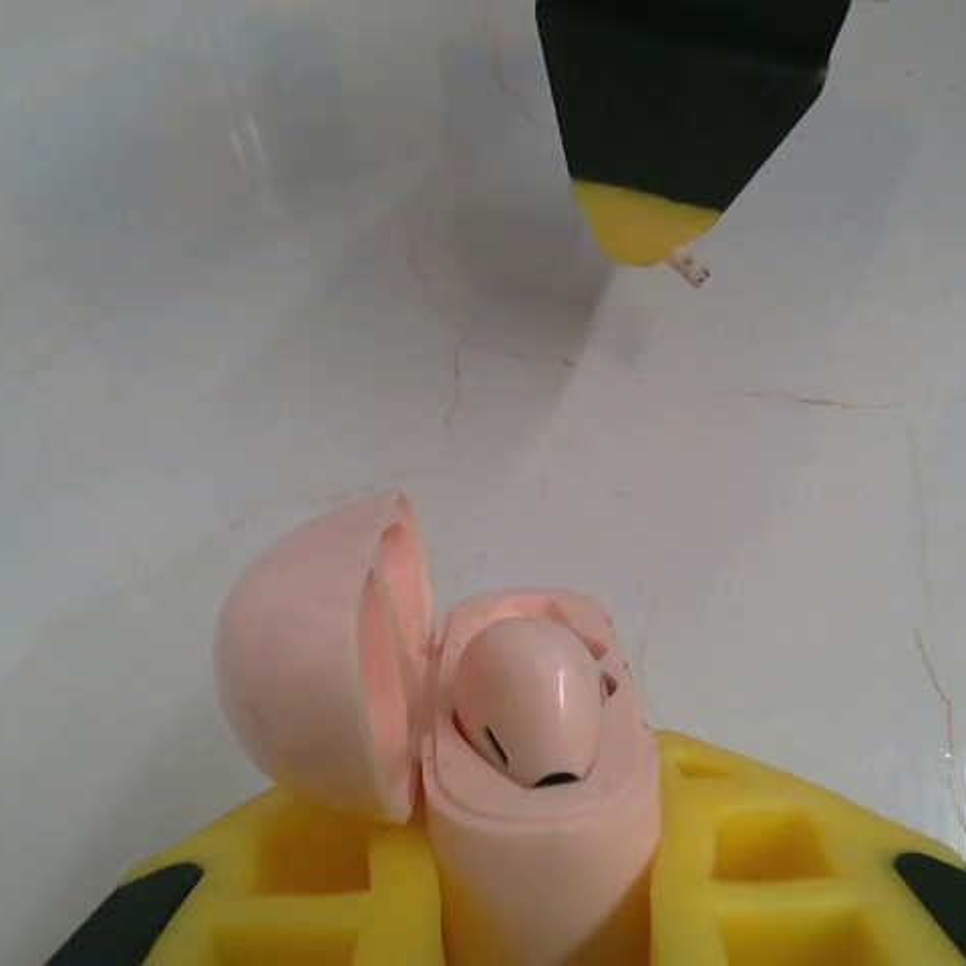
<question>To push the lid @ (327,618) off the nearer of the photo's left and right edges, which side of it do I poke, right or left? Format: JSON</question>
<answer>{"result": "right"}</answer>
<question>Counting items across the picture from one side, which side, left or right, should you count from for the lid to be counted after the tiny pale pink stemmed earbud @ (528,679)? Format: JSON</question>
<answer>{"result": "right"}</answer>
